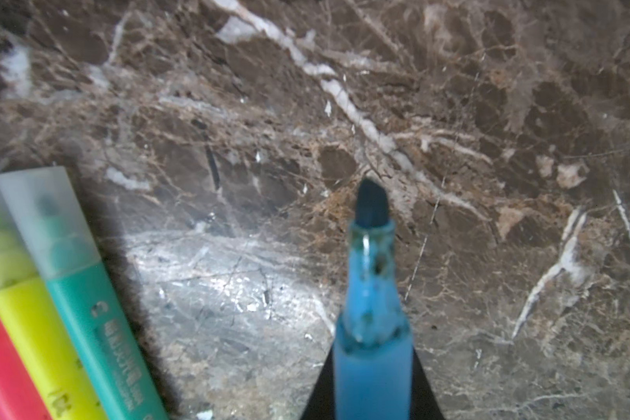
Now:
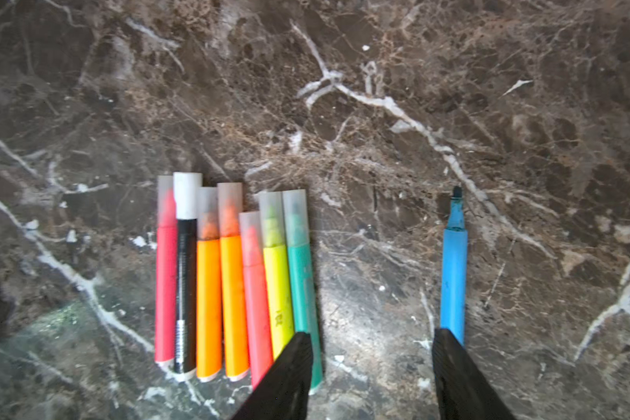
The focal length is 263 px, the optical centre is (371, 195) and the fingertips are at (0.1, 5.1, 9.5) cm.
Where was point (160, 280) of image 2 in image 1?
out of view
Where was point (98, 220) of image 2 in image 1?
out of view
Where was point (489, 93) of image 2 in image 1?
out of view
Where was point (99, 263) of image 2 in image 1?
out of view
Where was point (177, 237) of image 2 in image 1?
out of view
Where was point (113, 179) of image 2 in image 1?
out of view
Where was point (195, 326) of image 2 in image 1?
out of view
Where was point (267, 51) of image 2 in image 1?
out of view
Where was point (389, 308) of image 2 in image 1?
[270, 332]
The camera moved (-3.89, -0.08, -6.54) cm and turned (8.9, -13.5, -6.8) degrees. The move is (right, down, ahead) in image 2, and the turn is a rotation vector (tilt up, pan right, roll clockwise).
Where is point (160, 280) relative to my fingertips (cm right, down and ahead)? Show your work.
Same point in image 1: out of view, so can't triangulate
Estimated depth ~ 19.4 cm
Right of the camera ~ -15.6 cm
Down from the camera ~ 5.9 cm
From the fingertips = (right, down, depth) - fingertips = (-15.6, 5.9, 19.4) - (0.1, 5.1, 9.5) = (-15.7, 0.8, 9.9) cm
Is that point where the fingertips would close? no
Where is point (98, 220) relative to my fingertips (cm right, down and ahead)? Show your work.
Same point in image 1: out of view, so can't triangulate
Estimated depth ~ 21.2 cm
Right of the camera = (x - centre x) * depth / focal length = (98 - 371) * 21.2 / 263 = -22.0 cm
Down from the camera = (y - centre y) * depth / focal length = (220 - 195) * 21.2 / 263 = 2.0 cm
From the fingertips = (right, down, depth) - fingertips = (-22.0, 2.0, 21.2) - (0.1, 5.1, 9.5) = (-22.1, -3.1, 11.7) cm
Is that point where the fingertips would close? no
